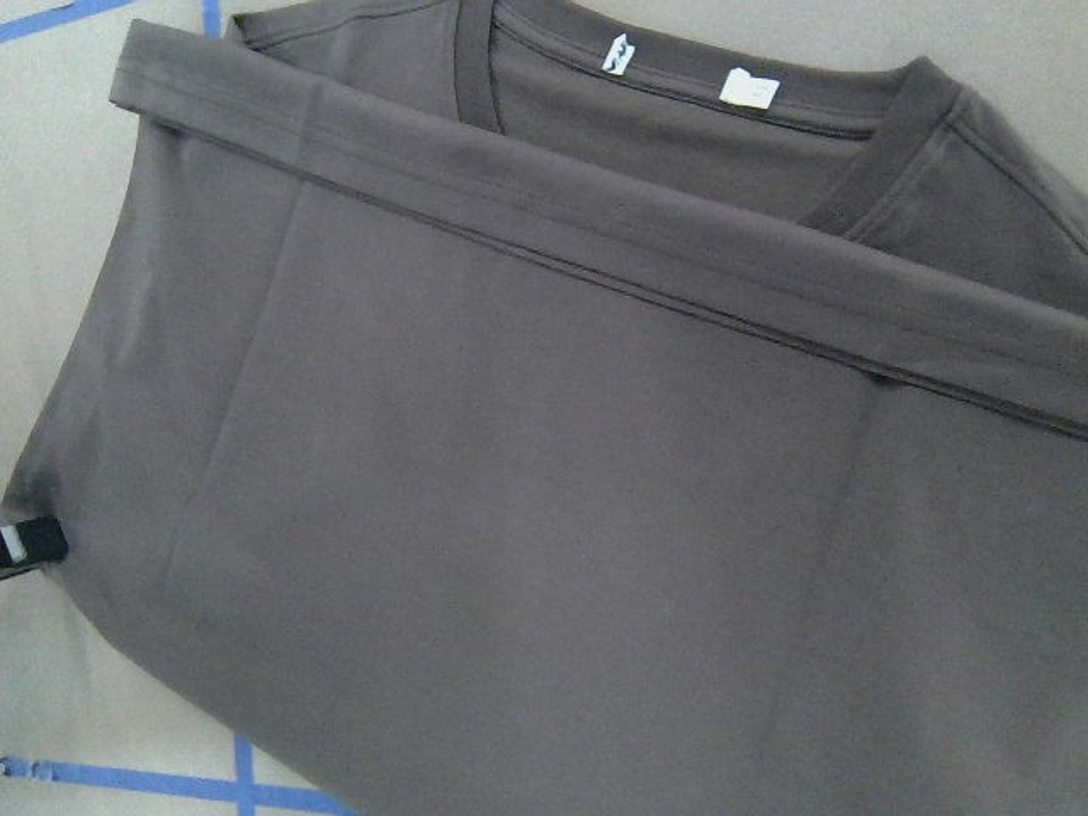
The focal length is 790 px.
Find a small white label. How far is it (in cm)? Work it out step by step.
Pixel: (742, 89)
Opposite edges: (725, 82), (772, 98)
Apparent span = √((772 − 725)² + (98 − 82)²) = 50 px
Physical span ≈ 1.9 cm
Distance = focal length × physical span / apparent span = 790 × 1.9 / 50 = 30.0 cm
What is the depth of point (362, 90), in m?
0.345
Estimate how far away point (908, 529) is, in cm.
27.8
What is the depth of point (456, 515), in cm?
32.8
